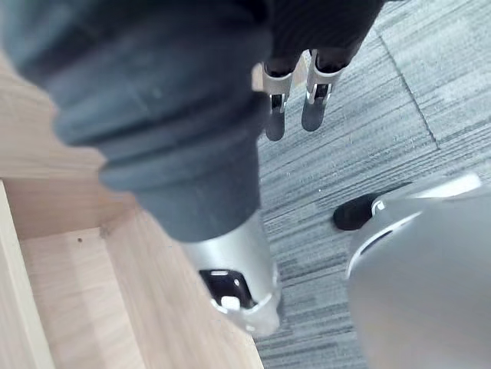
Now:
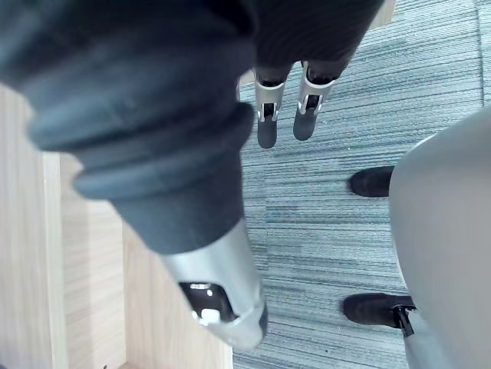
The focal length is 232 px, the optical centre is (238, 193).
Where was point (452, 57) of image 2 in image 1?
[374, 84]
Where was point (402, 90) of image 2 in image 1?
[343, 126]
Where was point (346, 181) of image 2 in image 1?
[330, 220]
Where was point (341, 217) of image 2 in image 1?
[339, 257]
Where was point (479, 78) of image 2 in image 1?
[407, 94]
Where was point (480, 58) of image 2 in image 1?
[400, 76]
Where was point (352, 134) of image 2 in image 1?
[317, 176]
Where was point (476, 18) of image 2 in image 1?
[382, 43]
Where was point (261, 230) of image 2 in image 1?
hidden
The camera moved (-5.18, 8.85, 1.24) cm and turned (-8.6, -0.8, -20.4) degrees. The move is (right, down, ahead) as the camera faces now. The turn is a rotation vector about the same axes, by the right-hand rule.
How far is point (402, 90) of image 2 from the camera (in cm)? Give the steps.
Match in image 1: (343, 126)
Lens distortion: small
With the camera's turn undone = (343, 126) rotated by (8.6, 0.8, 20.4) degrees = (376, 131)
Shift in y = 131 - 90 = 41 px
Pixels from centre = 131 - 193 = -62 px
Depth = (focal length · move down - pixels from centre · move ahead) / shift = (232 · 8.85 - (-62) · 1.24) / 41 = (2053.2 - (-76.88)) / 41 = 2130.08 / 41 = 52.0 cm
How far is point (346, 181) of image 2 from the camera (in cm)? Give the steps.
Match in image 1: (330, 220)
Lens distortion: small
With the camera's turn undone = (330, 220) rotated by (8.6, 0.8, 20.4) degrees = (323, 216)
Shift in y = 216 - 181 = 35 px
Pixels from centre = 216 - 193 = 23 px
Depth = (focal length · move down - pixels from centre · move ahead) / shift = (232 · 8.85 - 23 · 1.24) / 35 = (2053.2 - 28.52) / 35 = 2024.68 / 35 = 57.8 cm
